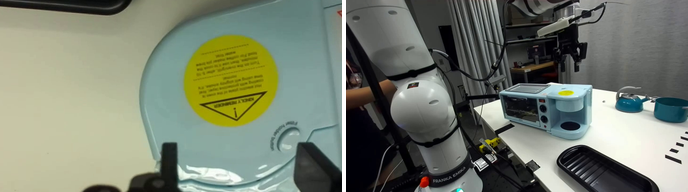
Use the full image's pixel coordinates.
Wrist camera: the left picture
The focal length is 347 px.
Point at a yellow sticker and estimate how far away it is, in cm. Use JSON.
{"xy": [231, 81], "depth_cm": 23.9}
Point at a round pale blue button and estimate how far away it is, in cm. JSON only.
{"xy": [288, 139], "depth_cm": 24.9}
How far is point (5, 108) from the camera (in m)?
0.48
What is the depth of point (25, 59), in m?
0.46
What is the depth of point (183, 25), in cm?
23.5
